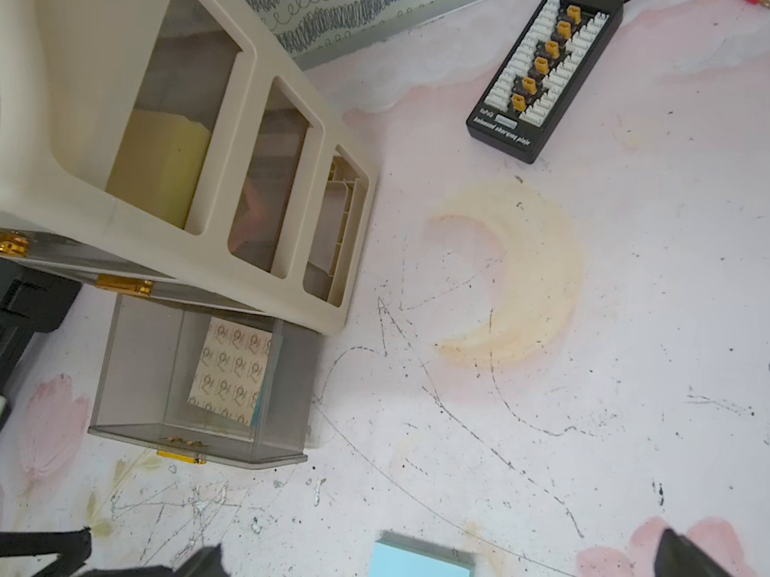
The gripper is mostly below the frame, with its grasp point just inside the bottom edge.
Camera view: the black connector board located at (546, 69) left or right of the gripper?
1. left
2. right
2. right

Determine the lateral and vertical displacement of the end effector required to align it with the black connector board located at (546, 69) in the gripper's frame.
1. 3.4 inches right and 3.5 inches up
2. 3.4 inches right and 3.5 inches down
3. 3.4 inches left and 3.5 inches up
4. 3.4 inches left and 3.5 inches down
1. 3.4 inches right and 3.5 inches up

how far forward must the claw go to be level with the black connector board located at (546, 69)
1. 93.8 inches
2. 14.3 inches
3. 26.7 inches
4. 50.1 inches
2. 14.3 inches

